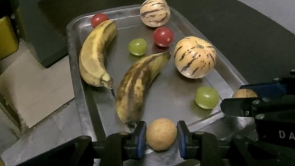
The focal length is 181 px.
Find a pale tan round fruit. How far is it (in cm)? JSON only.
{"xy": [161, 137], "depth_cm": 13.8}
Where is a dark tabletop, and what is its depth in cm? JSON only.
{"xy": [245, 30], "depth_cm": 35.5}
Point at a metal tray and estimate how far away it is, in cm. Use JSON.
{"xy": [76, 69], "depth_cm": 20.0}
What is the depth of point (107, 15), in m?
0.302
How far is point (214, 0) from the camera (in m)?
0.443
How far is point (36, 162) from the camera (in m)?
0.059
